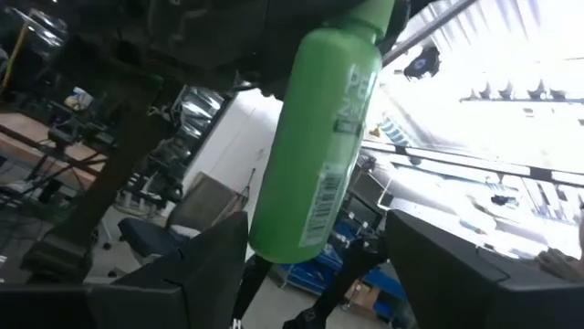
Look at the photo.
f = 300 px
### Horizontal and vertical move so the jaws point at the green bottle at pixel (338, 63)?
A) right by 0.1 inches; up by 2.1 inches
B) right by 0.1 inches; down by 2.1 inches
A) right by 0.1 inches; up by 2.1 inches

